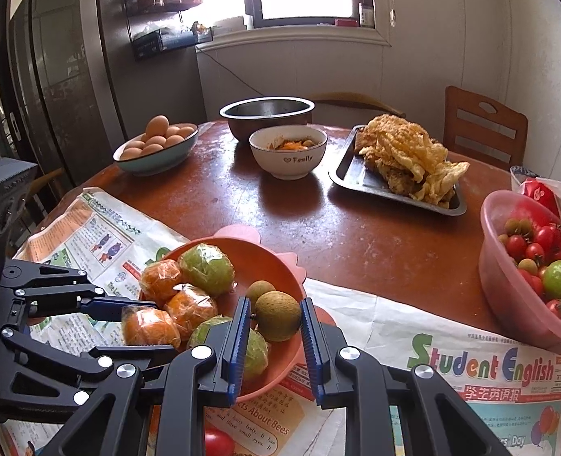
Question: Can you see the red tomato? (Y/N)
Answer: Y

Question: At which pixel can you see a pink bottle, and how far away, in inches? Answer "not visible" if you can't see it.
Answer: not visible

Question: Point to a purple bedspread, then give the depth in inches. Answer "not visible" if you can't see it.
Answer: not visible

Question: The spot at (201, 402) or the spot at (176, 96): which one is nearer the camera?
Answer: the spot at (201, 402)

